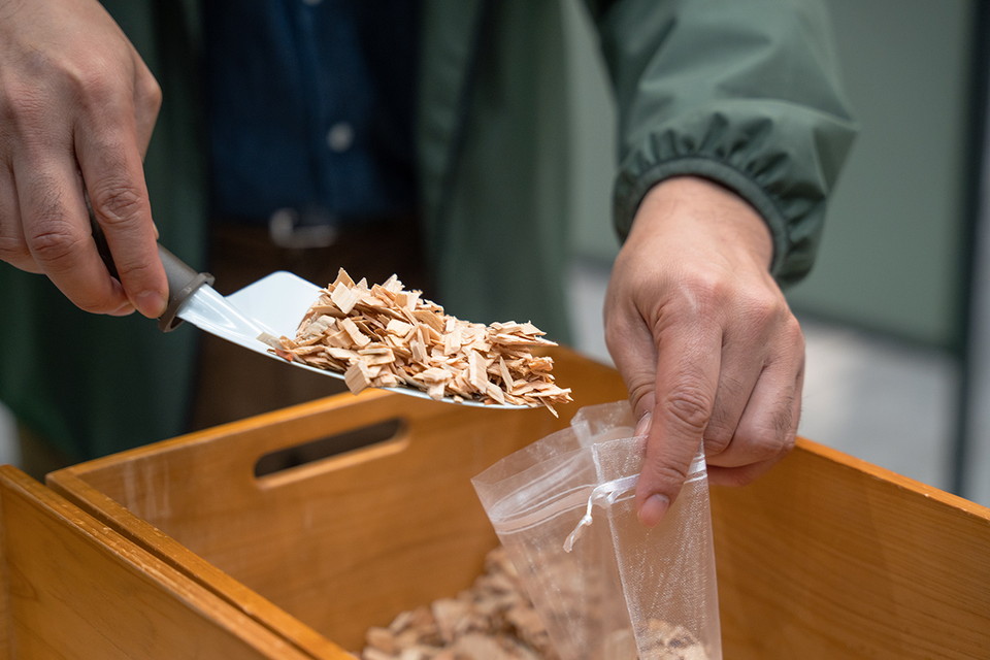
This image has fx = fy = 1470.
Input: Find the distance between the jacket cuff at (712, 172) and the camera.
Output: 743 mm
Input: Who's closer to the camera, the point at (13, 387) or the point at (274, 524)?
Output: the point at (274, 524)
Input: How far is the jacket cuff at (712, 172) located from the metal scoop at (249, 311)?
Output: 243 mm
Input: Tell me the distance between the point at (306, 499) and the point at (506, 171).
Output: 303 mm
